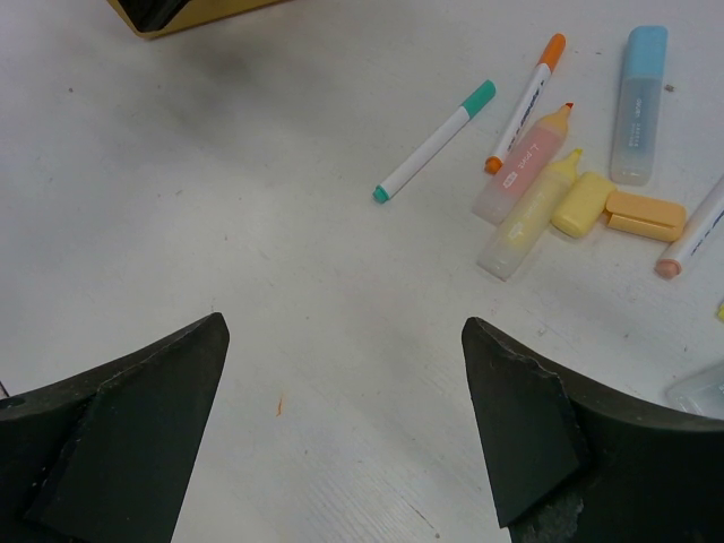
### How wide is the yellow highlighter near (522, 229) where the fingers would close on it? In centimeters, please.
2.2 centimeters or so.

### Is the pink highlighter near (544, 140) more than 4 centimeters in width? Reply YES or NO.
NO

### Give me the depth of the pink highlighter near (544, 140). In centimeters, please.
Roughly 29.7 centimeters from the viewpoint.

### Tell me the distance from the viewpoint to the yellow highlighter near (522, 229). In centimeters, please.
The camera is 28.0 centimeters from the yellow highlighter near (522, 229).

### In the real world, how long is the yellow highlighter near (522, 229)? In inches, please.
Estimated 4.1 inches.

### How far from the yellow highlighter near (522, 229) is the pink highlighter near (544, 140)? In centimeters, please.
My estimate is 6.7 centimeters.

